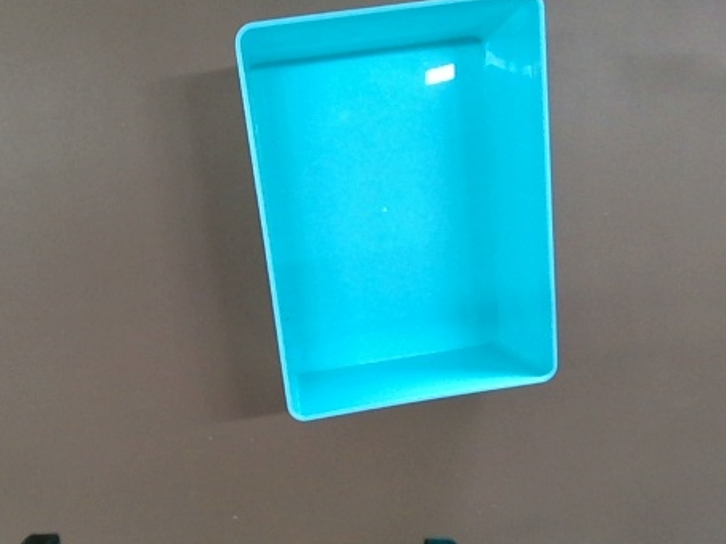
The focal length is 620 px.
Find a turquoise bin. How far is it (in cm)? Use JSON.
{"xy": [400, 128], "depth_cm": 58.3}
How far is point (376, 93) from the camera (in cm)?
57.4
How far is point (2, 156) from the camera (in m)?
0.560
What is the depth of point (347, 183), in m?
0.590
